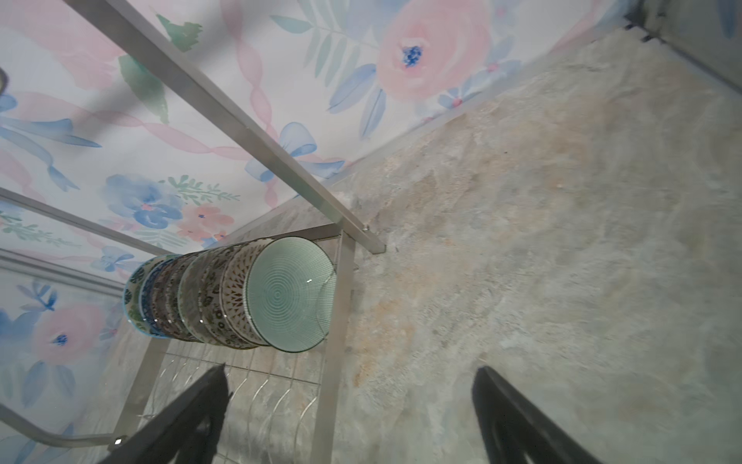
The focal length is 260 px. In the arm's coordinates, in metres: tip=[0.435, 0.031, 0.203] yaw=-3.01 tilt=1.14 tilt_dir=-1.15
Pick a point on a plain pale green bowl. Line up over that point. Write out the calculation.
Plain pale green bowl: at (290, 285)
Where the gripper would land: (462, 401)
Gap right in the image ≈ -0.141 m
Gap up in the image ≈ 0.105 m
Image right, in the arm's axes = (cos(yaw), sin(yaw)) = (cos(-3.01), sin(-3.01)) = (-0.991, -0.131)
Image up, in the arm's axes = (-sin(yaw), cos(yaw)) = (0.131, -0.991)
Move = gap right × image right + gap up × image up = -0.141 × (-0.991, -0.131) + 0.105 × (0.131, -0.991) = (0.153, -0.086) m
Target = tip + move = (0.435, 0.031) + (0.153, -0.086) = (0.588, -0.055) m
Length of the move = √(0.153² + (-0.086)²) = 0.176 m
Lined up before the move (within 0.02 m)? 0.176 ≥ 0.02, so no
